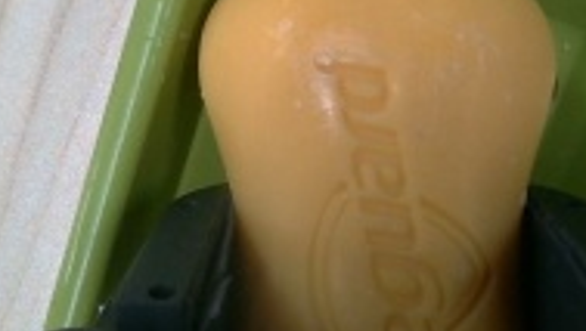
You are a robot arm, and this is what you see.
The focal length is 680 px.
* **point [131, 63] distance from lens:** 9.8 cm
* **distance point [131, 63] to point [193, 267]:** 3.6 cm
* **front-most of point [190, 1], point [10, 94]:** Point [190, 1]
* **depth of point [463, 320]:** 8.0 cm
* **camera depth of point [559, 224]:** 8.4 cm
